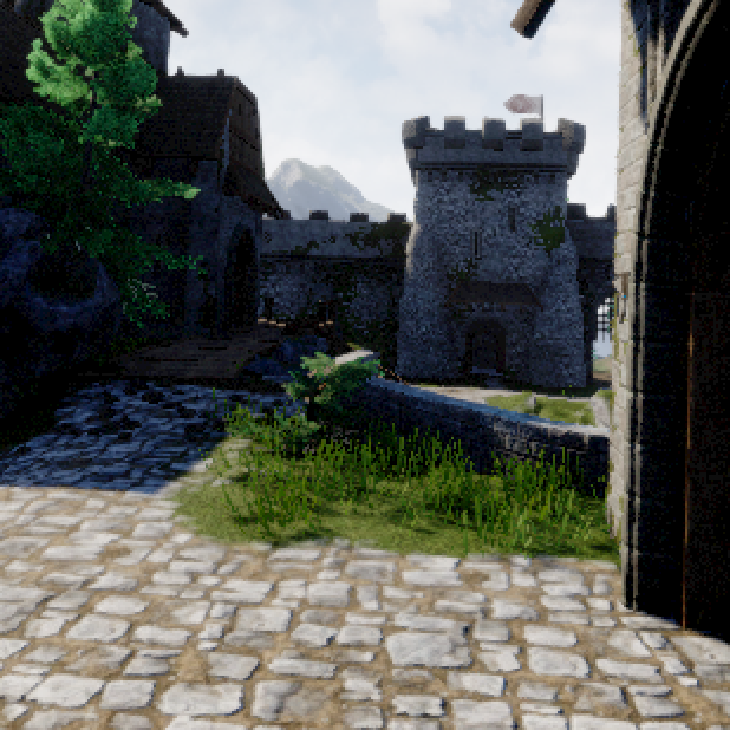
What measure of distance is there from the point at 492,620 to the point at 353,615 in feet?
3.00

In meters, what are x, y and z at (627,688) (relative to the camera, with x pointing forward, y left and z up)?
(4.47, -1.45, -1.74)

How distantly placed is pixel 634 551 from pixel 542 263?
1788 inches

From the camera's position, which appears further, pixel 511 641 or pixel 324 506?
pixel 324 506

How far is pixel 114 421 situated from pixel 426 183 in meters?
40.9

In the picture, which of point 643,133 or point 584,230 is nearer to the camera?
point 643,133

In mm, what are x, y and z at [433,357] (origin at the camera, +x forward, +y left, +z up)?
(49298, -4475, 799)

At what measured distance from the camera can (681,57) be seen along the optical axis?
13.8ft

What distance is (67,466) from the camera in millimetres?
9146

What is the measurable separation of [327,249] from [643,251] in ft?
159

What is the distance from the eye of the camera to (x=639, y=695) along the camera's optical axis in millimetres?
4401

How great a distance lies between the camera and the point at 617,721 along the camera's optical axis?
4155 millimetres

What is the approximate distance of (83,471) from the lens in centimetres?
856

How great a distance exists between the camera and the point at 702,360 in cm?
498

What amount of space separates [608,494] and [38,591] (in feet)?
15.2

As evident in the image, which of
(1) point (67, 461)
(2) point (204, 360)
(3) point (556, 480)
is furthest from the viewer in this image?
(2) point (204, 360)

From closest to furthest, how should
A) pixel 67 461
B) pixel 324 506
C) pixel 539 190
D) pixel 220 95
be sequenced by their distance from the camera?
pixel 324 506 → pixel 67 461 → pixel 220 95 → pixel 539 190

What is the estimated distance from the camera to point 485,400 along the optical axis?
25.6m

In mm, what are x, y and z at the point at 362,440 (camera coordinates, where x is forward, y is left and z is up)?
(11645, 24, -1039)

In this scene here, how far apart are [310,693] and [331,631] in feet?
2.33

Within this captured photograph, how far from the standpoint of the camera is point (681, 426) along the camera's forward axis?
5200mm

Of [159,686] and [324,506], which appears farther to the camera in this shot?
[324,506]

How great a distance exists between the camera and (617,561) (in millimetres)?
6372
